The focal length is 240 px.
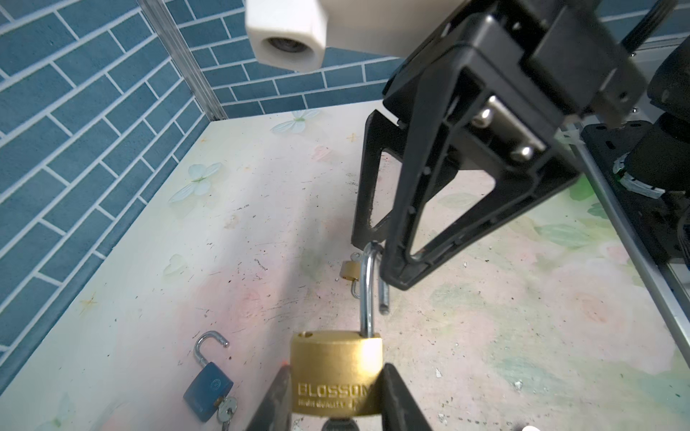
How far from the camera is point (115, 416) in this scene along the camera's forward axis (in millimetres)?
263

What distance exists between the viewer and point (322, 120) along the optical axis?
51.3 centimetres

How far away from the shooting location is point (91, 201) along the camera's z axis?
0.419m

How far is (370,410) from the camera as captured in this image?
0.283ft

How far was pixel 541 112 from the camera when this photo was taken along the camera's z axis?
80 mm

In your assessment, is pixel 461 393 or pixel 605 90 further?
pixel 461 393

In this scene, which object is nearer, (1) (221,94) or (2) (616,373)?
(2) (616,373)

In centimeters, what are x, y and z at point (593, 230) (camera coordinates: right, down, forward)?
(28.2, -0.6, 26.3)

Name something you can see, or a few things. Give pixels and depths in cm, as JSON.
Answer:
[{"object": "shackle", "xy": [367, 291], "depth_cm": 9.5}, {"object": "brass padlock", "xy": [336, 372], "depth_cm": 8.8}]

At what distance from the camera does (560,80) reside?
78 mm

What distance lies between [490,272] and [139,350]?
1.397 ft

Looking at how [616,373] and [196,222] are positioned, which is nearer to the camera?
[616,373]

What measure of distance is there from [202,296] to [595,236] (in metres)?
0.471

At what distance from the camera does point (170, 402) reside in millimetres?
259

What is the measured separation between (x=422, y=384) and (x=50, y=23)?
682mm

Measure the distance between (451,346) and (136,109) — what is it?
66.1 centimetres

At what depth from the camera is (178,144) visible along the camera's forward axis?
577 millimetres

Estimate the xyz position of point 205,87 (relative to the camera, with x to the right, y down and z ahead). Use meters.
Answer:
(-0.332, -0.354, 0.616)
